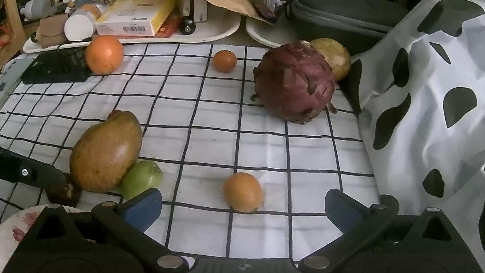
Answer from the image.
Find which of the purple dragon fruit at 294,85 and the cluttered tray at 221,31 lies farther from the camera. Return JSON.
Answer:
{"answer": "cluttered tray"}
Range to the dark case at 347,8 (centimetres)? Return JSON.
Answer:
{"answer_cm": 27.7}
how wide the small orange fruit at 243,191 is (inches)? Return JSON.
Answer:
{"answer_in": 1.2}
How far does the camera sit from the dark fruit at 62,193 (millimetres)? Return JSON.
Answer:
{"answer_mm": 155}
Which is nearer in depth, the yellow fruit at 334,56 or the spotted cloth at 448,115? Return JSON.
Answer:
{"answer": "spotted cloth"}
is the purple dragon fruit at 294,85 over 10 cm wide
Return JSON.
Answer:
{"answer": false}
